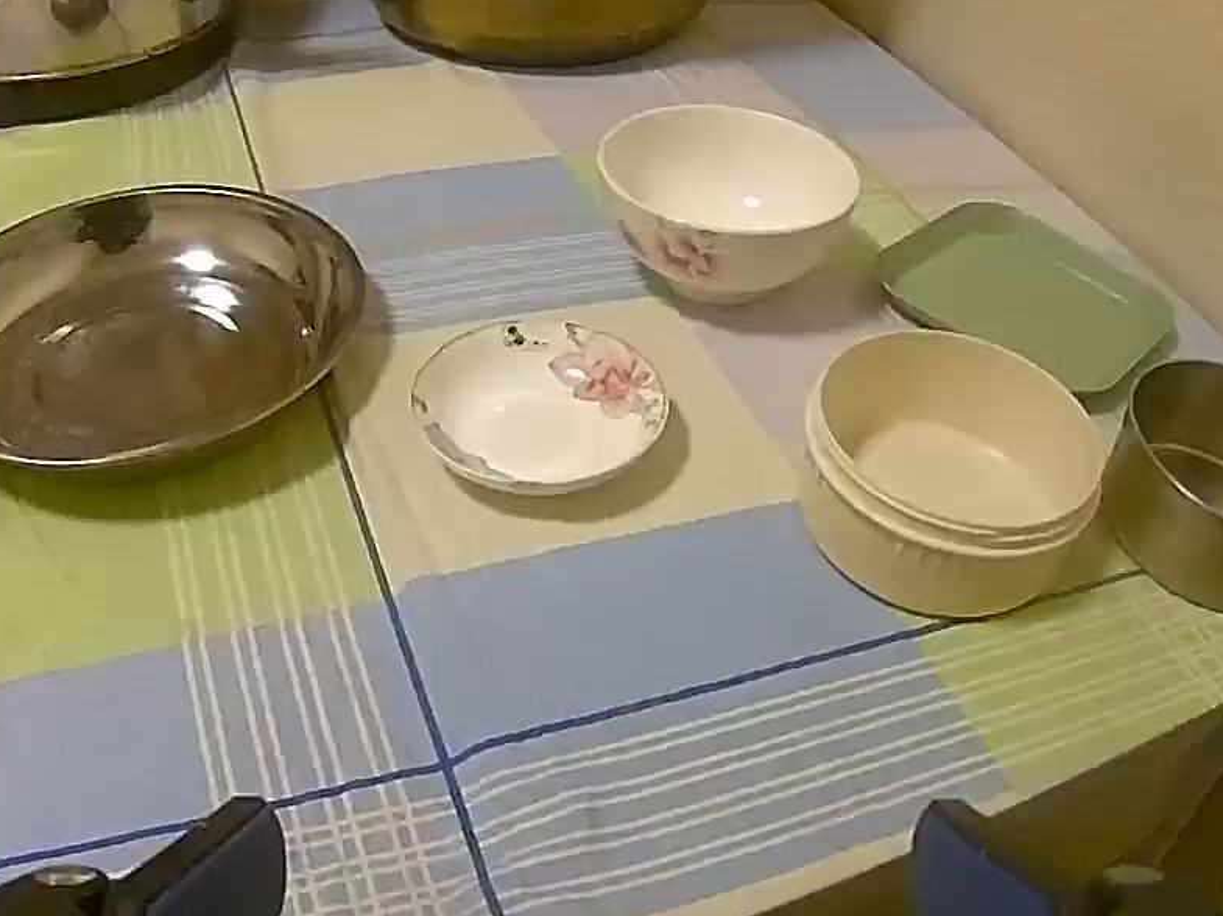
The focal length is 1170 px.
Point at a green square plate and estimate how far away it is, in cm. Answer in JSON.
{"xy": [1025, 295], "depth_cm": 58.0}
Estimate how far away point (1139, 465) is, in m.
0.434
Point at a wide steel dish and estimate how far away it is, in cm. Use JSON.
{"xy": [131, 341], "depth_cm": 51.1}
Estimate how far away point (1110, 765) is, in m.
0.392
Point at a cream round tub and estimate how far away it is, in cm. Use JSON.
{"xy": [949, 472], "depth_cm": 48.5}
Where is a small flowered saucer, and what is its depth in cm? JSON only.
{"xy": [541, 405], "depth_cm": 49.8}
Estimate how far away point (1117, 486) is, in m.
0.452
